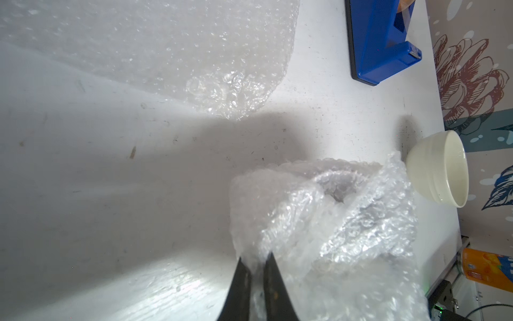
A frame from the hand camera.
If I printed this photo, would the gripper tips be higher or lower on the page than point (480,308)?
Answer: Higher
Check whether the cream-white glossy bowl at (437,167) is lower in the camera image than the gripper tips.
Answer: No
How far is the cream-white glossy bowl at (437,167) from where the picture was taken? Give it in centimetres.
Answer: 26.6 centimeters
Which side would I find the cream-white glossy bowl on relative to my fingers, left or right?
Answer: Right
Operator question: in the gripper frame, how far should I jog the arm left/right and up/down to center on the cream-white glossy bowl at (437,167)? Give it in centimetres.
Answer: Right: 27.0 centimeters / down: 4.5 centimeters
